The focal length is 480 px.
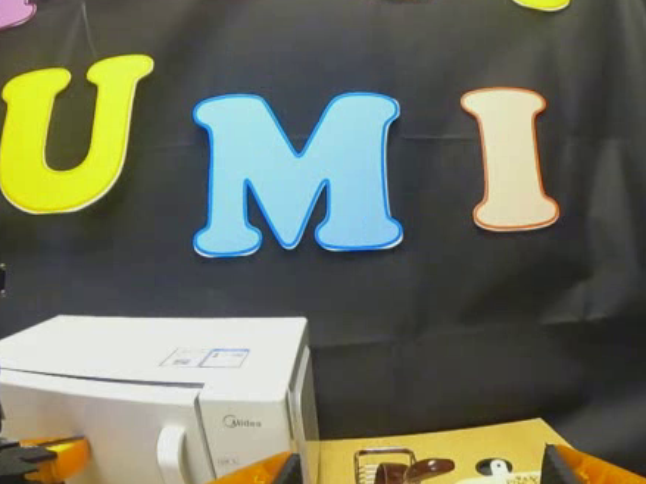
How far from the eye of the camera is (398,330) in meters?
0.765

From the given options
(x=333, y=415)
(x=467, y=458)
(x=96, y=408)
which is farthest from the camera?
(x=333, y=415)

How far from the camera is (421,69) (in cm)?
79.8

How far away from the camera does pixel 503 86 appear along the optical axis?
797 millimetres

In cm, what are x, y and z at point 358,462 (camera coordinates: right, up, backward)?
(3.0, -28.6, -48.5)

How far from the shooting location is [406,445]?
671 millimetres

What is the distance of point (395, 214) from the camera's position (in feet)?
2.557

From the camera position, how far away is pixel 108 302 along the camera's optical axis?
749mm

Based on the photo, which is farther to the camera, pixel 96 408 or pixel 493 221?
pixel 493 221

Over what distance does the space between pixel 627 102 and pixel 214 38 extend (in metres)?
0.820

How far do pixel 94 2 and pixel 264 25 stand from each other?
1.253 feet

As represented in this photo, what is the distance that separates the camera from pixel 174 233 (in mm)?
762

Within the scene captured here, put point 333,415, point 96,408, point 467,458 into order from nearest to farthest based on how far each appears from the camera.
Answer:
point 96,408 → point 467,458 → point 333,415

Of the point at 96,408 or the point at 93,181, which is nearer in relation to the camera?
the point at 96,408

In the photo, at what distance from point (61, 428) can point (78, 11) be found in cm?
86.1

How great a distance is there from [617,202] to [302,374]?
2.231 ft

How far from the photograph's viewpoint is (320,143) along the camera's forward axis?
784 millimetres

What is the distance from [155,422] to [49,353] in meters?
0.214

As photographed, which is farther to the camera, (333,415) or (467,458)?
(333,415)

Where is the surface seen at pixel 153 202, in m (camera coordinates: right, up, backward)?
(-0.290, 0.077, -0.762)

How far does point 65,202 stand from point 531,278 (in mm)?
844

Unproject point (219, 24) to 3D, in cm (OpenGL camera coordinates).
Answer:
(-21.2, 45.8, -78.8)

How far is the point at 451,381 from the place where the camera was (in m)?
0.755
